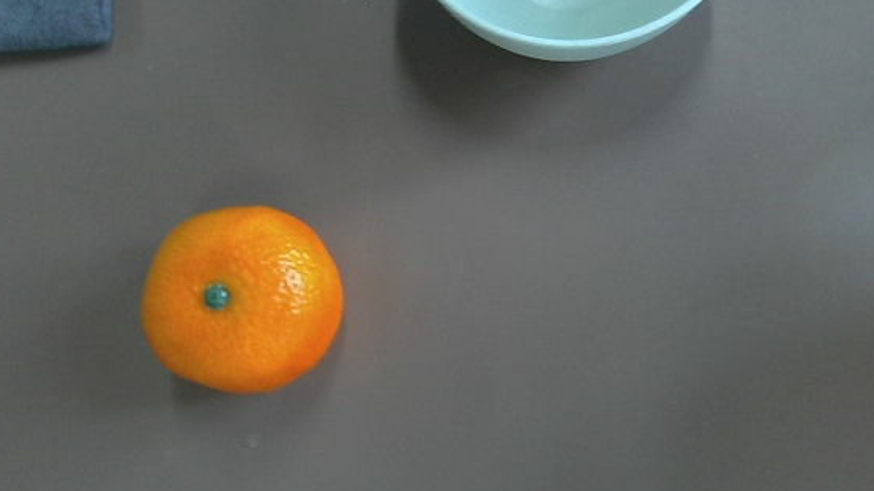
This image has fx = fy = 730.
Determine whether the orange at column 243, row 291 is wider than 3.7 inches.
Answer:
No
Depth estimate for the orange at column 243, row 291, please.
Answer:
About 10.0 inches
